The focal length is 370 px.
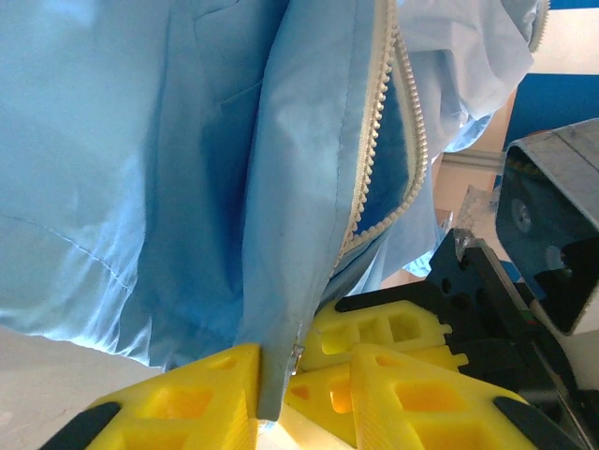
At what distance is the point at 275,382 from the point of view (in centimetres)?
9.8

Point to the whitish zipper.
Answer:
[370, 141]

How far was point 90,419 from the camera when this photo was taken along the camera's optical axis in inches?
2.39

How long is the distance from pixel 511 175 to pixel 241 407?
0.092 meters

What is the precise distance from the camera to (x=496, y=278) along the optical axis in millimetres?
130

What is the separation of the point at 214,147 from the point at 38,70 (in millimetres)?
64

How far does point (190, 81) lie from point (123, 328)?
9.1 cm

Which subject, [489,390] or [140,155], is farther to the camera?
[140,155]

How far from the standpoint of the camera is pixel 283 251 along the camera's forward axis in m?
0.105

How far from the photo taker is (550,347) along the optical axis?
0.116 meters

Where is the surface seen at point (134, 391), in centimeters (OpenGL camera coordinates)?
(-3.1, -3.2, -6.9)

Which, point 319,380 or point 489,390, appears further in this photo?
point 319,380

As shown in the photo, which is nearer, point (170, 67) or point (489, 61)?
point (170, 67)

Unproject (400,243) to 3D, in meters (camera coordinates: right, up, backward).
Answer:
(0.102, -0.019, -0.374)

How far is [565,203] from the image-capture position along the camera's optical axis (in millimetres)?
87

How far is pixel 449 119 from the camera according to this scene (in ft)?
1.178

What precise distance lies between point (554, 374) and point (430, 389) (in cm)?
6.4

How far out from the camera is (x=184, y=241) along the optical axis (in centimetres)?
14.6
